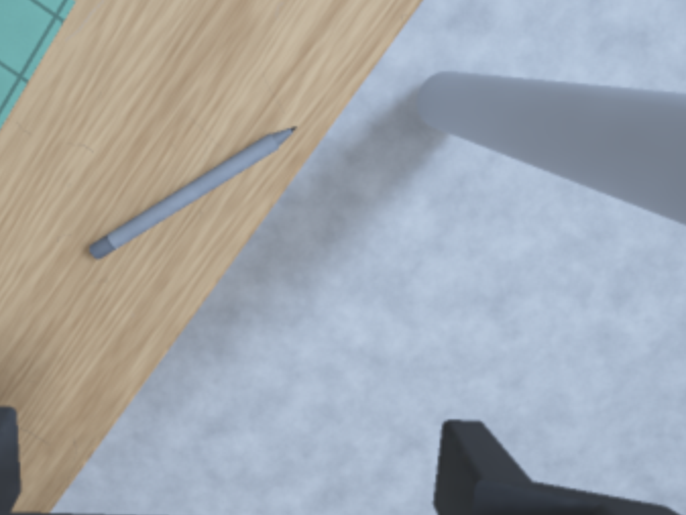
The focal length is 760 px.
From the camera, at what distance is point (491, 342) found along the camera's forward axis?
4.497ft

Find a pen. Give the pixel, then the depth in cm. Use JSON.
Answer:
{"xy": [190, 192], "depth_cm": 34.2}

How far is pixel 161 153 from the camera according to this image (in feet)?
1.128

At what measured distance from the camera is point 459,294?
4.392 feet

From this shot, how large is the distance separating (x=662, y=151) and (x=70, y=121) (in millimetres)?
400

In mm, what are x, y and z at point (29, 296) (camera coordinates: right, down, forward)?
(-153, 19, 352)

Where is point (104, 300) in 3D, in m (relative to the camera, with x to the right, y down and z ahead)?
(-0.117, 0.021, 0.358)

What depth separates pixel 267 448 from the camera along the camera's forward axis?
1369 millimetres

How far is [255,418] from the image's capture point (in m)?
1.350

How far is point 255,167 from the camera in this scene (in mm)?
352

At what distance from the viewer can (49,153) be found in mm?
336

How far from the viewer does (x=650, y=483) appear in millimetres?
1486
